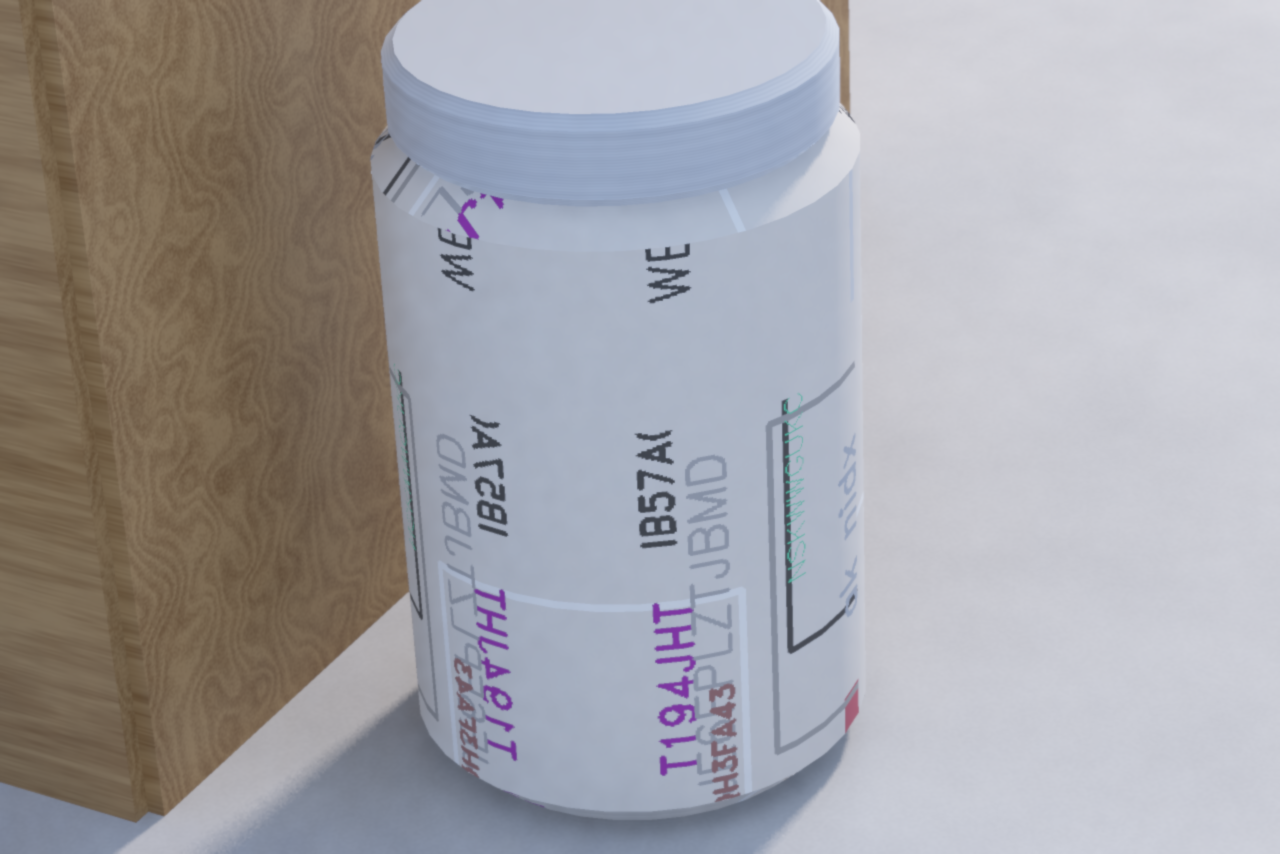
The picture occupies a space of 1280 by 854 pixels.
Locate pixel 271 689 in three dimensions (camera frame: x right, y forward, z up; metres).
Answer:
(-0.065, 0.565, -0.046)

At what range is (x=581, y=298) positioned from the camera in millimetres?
483

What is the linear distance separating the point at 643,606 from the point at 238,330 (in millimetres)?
84

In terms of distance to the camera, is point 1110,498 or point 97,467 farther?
point 1110,498

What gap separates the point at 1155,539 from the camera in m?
0.608

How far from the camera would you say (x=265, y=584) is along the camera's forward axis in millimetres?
557

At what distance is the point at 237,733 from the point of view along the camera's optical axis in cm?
55.8

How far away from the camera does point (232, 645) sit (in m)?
0.551

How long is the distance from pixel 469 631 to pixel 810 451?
6.4 centimetres

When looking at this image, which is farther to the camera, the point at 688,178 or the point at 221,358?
the point at 221,358

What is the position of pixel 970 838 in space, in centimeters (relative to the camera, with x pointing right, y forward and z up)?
(5.4, 52.7, -6.7)

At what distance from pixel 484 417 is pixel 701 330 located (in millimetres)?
38

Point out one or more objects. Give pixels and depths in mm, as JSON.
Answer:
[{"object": "jar", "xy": [626, 392], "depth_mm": 490}]

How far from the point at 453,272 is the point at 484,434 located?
0.090ft

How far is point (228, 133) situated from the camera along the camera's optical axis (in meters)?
0.520

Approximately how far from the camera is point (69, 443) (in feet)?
1.664

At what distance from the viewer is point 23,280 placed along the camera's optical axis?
0.496 m

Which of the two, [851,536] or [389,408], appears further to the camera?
[389,408]
